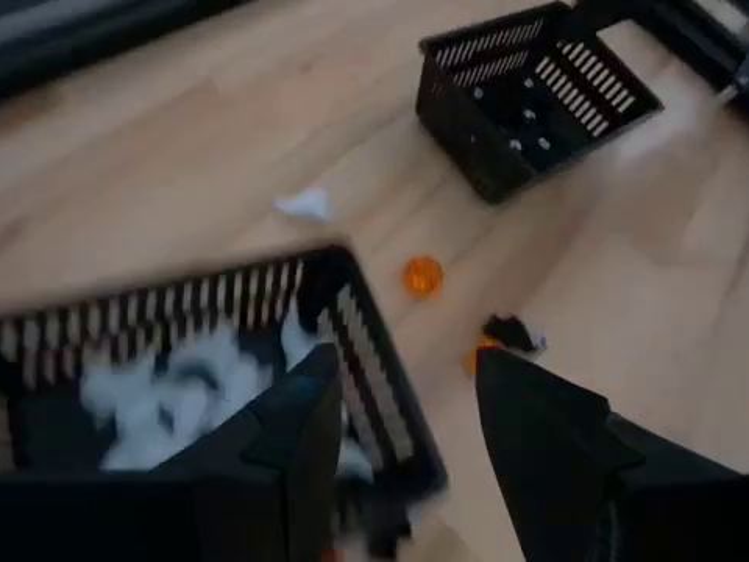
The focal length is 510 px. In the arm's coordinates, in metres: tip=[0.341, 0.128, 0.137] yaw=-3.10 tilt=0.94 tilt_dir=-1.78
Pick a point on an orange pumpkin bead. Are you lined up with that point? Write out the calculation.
Orange pumpkin bead: at (422, 275)
Spot straight below the gripper: (298, 484)
Offset right in the image ≈ 0.060 m
Offset up in the image ≈ 0.114 m
Image right, in the arm's axes = (cos(yaw), sin(yaw)) = (cos(-3.10), sin(-3.10)) = (-0.999, -0.042)
Image up, in the arm's axes = (-sin(yaw), cos(yaw)) = (0.042, -0.999)
Move = offset right · image right + offset up · image up = 0.060 · (-0.999, -0.042) + 0.114 · (0.042, -0.999) = (-0.055, -0.116) m
New position = tip + move = (0.341, 0.128) + (-0.055, -0.116) = (0.286, 0.012) m
Distance to move = √((-0.055)² + (-0.116)²) = 0.128 m
Lined up (within 0.02 m)? 0.128 ≥ 0.02, so no
